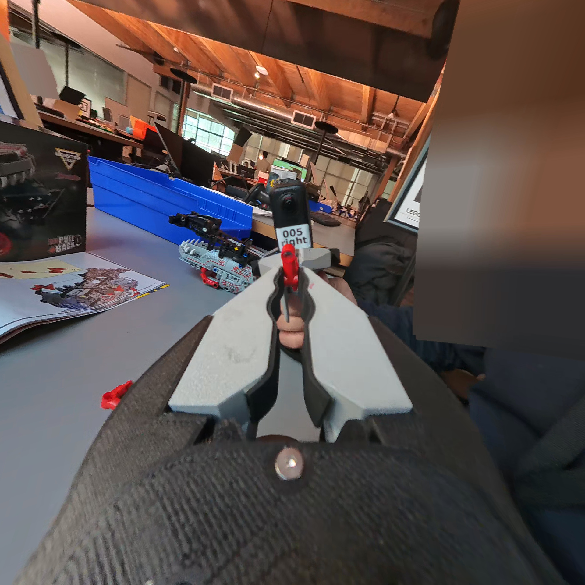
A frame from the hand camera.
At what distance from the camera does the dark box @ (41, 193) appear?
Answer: 271 millimeters
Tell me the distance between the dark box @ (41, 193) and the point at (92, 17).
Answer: 7384 millimeters
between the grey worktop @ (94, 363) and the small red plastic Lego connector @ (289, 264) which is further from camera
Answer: the grey worktop
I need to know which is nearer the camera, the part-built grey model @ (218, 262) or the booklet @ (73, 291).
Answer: the booklet
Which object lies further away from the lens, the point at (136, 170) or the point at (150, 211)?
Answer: the point at (136, 170)
